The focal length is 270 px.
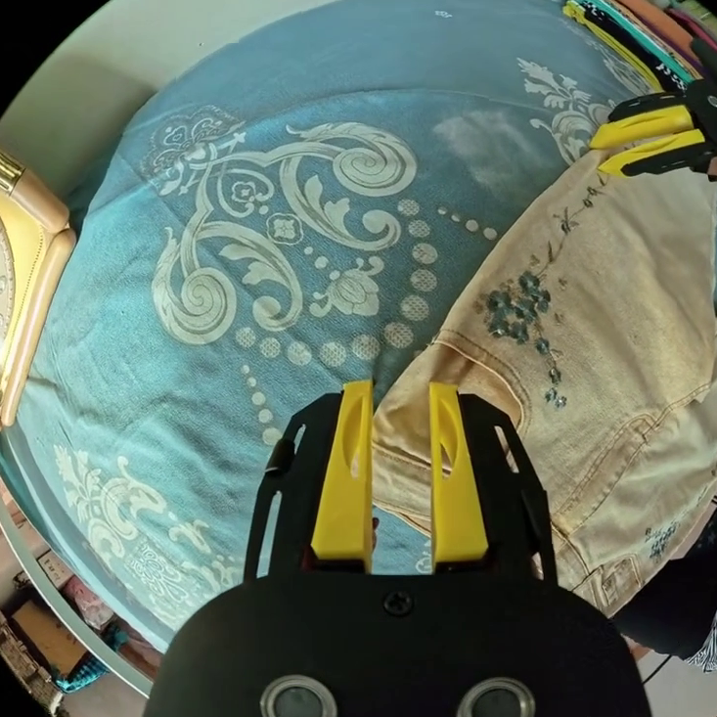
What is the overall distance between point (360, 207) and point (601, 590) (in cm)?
64.2

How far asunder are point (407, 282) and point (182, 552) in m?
0.438

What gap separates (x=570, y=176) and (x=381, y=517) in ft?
1.586

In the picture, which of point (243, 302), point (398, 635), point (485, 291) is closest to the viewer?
point (398, 635)

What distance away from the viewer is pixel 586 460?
0.236 metres

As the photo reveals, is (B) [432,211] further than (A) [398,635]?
Yes

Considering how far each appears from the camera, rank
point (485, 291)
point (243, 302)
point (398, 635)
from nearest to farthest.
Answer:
point (398, 635) → point (485, 291) → point (243, 302)

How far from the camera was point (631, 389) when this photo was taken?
0.756ft

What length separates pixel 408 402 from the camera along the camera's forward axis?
0.234 meters

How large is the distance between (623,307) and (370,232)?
319 mm

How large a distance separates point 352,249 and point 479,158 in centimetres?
18.8

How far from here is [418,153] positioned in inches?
10.13

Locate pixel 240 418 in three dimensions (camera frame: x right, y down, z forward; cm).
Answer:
(-12.3, 5.7, 26.7)

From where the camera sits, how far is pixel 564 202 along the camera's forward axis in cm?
24.6

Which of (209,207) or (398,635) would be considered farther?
(209,207)

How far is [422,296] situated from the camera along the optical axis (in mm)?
260

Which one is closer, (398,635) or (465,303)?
(398,635)

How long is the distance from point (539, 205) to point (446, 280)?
0.150 metres

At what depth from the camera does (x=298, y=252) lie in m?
0.264

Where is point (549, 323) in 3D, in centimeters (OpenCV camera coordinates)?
(19.1, -4.2, 23.6)

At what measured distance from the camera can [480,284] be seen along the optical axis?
0.228 m

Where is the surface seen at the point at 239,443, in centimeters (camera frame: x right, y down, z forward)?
(-12.7, 8.4, 26.6)

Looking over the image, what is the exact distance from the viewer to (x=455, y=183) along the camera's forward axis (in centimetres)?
25.6
